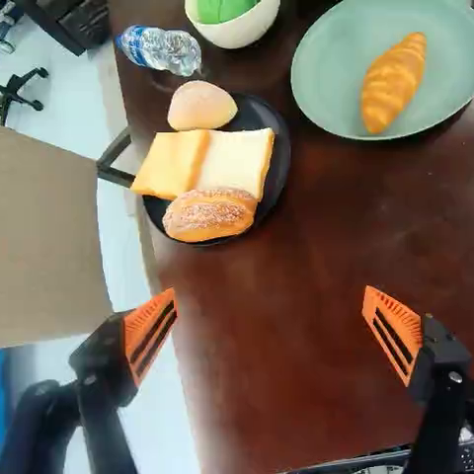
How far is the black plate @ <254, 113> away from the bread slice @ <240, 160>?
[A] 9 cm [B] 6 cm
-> A
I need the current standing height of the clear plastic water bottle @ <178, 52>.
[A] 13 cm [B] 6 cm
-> B
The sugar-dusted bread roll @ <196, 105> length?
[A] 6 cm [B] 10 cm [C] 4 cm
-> B
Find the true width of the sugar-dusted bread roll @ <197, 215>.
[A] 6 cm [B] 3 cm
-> A
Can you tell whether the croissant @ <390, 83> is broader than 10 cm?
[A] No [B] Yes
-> A
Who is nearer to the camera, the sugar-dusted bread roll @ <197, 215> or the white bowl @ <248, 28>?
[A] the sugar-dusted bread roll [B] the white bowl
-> A
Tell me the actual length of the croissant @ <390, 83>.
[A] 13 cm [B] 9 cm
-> A
